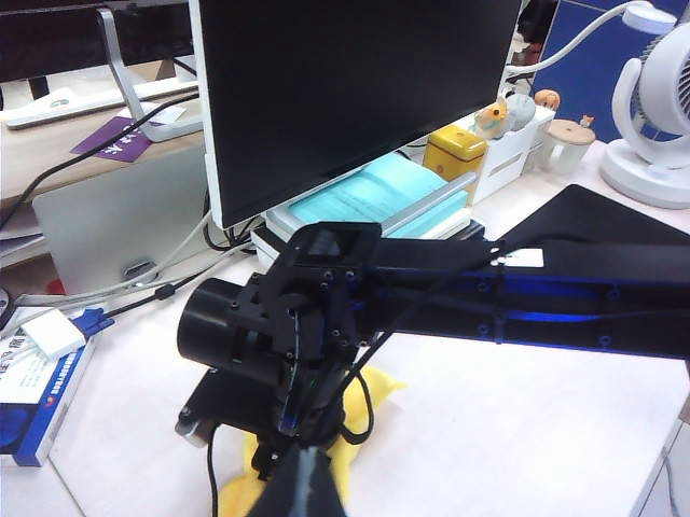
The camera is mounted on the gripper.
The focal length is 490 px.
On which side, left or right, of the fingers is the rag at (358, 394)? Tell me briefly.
Looks like right.
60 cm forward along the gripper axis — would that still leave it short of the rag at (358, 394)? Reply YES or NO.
NO.
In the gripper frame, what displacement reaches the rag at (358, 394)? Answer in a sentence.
The gripper should go 1.1 cm to the right, 29.4 cm down and 31.6 cm forward.
